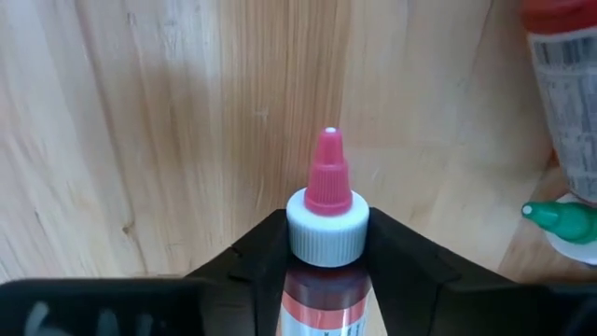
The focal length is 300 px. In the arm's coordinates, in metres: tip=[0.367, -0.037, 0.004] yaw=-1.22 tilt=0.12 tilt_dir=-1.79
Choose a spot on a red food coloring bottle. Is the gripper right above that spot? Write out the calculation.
Red food coloring bottle: pixel (321, 299)
Spot straight below the gripper: (328, 223)
Gap right in the picture ≈ -0.005 m
Gap up in the picture ≈ -0.012 m
Picture right, in the arm's axes = (cos(yaw), sin(yaw)) = (cos(-1.22), sin(-1.22)) = (0.344, -0.939)
Picture up, in the arm's axes = (-sin(yaw), cos(yaw)) = (0.939, 0.344)
Move = gap right × picture right + gap up × picture up = -0.005 × (0.344, -0.939) + (-0.012) × (0.939, 0.344) = (-0.013, 0.001) m
New position = tip + move = (0.367, -0.037) + (-0.013, 0.001) = (0.354, -0.036) m
Length of the move = √((-0.013)² + 0.001²) = 0.013 m
Lined up (within 0.02 m)? 0.013 < 0.02, so yes
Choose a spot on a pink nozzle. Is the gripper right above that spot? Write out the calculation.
Pink nozzle: pixel (327, 173)
Spot straight below the gripper: (328, 223)
Gap right in the picture ≈ -0.003 m
Gap up in the picture ≈ 0.026 m
Picture right, in the arm's axes = (cos(yaw), sin(yaw)) = (cos(-1.22), sin(-1.22)) = (0.344, -0.939)
Picture up, in the arm's axes = (-sin(yaw), cos(yaw)) = (0.939, 0.344)
Move = gap right × picture right + gap up × picture up = -0.003 × (0.344, -0.939) + 0.026 × (0.939, 0.344) = (0.023, 0.012) m
New position = tip + move = (0.367, -0.037) + (0.023, 0.012) = (0.390, -0.025) m
Length of the move = √(0.023² + 0.012²) = 0.026 m
Lined up (within 0.02 m)? 0.026 ≥ 0.02, so no
